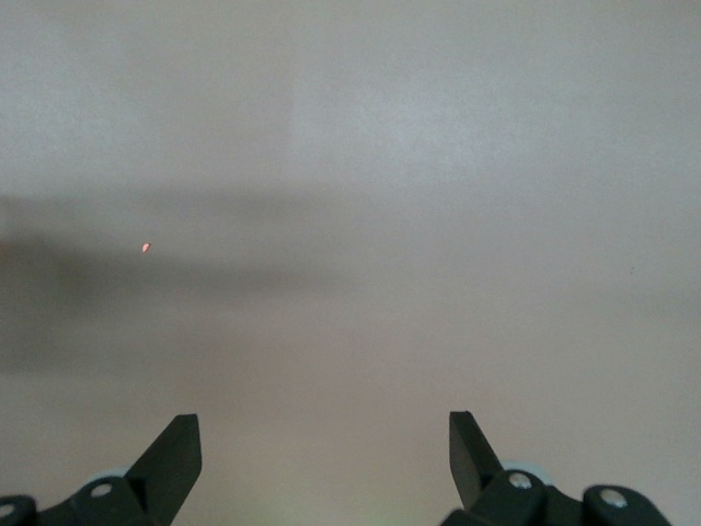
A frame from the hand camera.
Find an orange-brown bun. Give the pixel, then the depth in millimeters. not in view
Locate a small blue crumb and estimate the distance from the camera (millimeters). not found
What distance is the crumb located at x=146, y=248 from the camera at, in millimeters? 546
